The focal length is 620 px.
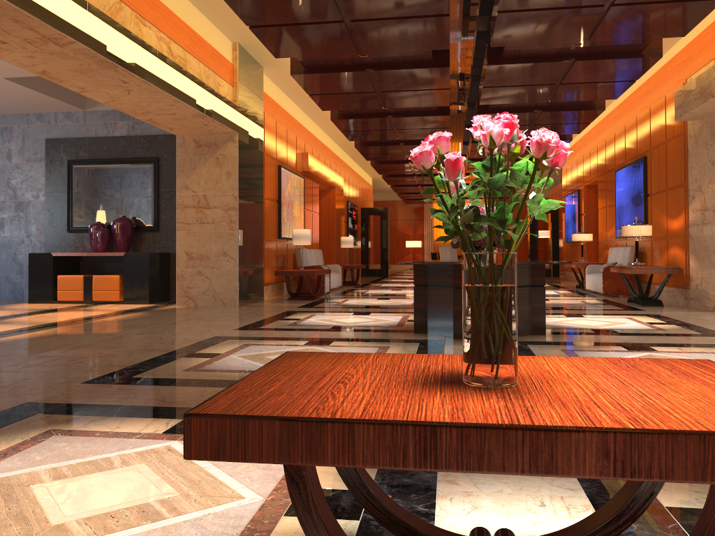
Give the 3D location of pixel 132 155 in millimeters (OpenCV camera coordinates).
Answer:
(-4060, -1587, 11156)

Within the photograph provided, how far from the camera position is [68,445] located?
2666 millimetres

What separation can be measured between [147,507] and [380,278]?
18550 millimetres

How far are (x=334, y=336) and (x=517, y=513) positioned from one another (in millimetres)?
4316

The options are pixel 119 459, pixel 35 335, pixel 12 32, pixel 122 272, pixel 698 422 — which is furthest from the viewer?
pixel 122 272

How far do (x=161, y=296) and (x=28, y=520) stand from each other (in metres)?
9.08

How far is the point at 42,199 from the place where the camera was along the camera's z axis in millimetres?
11428

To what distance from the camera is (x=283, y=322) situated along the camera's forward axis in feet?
24.4

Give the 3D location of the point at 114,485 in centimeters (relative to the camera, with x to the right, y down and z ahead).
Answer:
(-86, 86, 220)

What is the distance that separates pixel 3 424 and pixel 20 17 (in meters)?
3.49

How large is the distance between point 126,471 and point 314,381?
1352 millimetres

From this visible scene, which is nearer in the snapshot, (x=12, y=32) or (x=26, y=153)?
(x=12, y=32)

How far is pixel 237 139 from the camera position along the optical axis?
9.77 meters

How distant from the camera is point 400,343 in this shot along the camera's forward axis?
565 cm

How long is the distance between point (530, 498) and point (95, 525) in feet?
4.55

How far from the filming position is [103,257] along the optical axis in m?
10.8

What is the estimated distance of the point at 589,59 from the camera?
25.9 ft

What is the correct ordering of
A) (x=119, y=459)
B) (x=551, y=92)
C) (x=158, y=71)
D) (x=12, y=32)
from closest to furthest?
(x=119, y=459) < (x=12, y=32) < (x=158, y=71) < (x=551, y=92)

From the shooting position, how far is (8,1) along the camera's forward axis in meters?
4.67

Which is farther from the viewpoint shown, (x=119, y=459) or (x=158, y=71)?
(x=158, y=71)

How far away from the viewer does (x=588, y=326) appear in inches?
271

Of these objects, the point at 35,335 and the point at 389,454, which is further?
the point at 35,335

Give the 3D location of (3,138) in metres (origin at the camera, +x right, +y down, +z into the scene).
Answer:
(-6.61, -1.96, 11.57)
